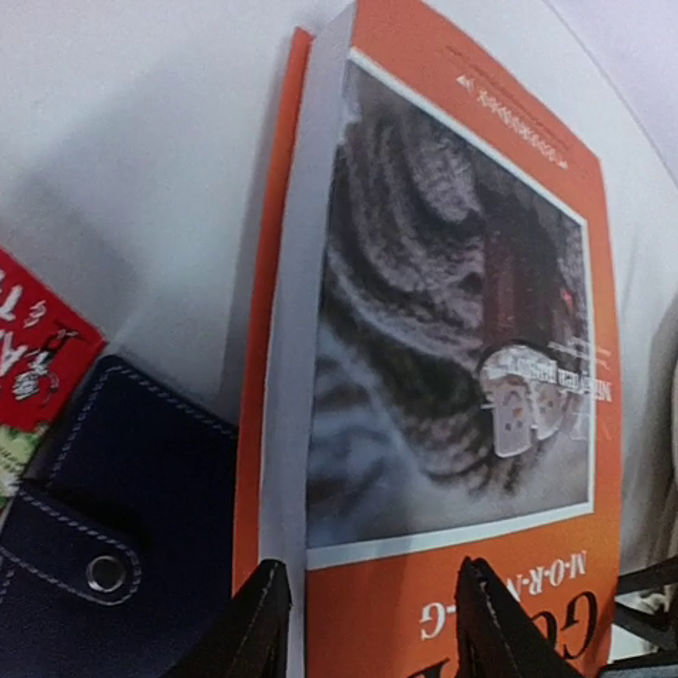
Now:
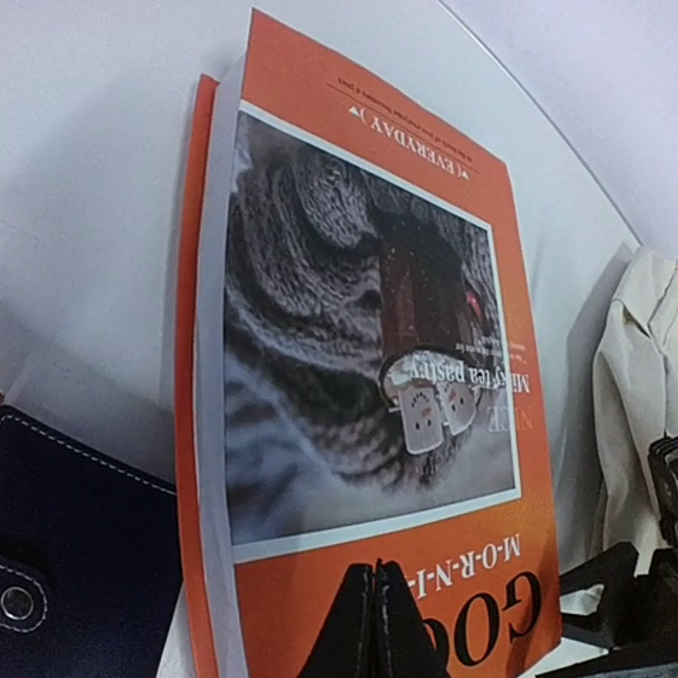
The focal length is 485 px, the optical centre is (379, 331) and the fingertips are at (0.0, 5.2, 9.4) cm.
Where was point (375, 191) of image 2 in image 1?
[481, 167]
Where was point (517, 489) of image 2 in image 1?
[590, 503]
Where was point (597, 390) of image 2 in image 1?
[677, 401]
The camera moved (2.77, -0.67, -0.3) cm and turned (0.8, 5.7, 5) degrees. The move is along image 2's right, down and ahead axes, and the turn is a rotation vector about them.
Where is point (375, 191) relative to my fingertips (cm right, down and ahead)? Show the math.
In image 1: (481, 167)
Lens distortion: too large to triangulate
Estimated depth ≈ 18.0 cm
Right of the camera = (x − centre x) × depth ÷ focal length = (375 − 379) × 18.0 ÷ 485 = -0.1 cm
Down from the camera = (y − centre y) × depth ÷ focal length = (191 − 331) × 18.0 ÷ 485 = -5.2 cm
Offset = (right, down, depth) − fingertips = (-0.1, -5.2, 18.0) − (0.0, 5.2, 9.4) = (-0.1, -10.4, 8.6) cm
Would closing now pinch that exact spot? no
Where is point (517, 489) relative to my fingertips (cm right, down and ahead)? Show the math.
In image 1: (590, 503)
Lens distortion: too large to triangulate
Estimated depth ≈ 20.6 cm
Right of the camera ≈ 6.3 cm
Down from the camera ≈ 7.1 cm
Offset = (right, down, depth) − fingertips = (6.3, 7.1, 20.6) − (0.0, 5.2, 9.4) = (6.3, 1.9, 11.2) cm
Would closing now pinch that exact spot? no
